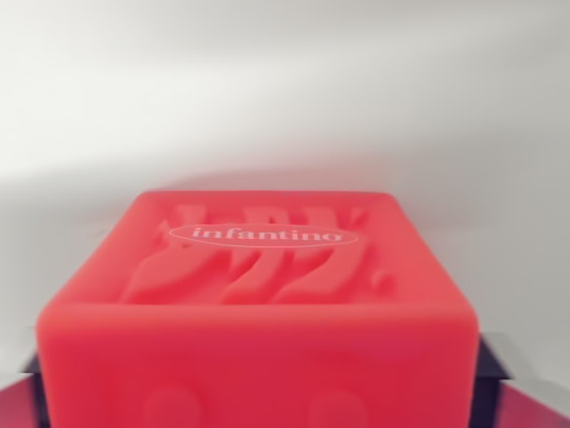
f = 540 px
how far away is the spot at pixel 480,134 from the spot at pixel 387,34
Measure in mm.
It comes to 28 millimetres.
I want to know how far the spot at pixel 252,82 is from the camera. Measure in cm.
Approximately 10.6 centimetres.
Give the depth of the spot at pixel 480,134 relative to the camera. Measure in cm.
The depth is 10.9 centimetres.
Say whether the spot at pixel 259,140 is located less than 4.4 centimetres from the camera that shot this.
no
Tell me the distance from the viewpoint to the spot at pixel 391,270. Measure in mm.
Maybe 83 millimetres.
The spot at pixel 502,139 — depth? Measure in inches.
About 4.3 inches.
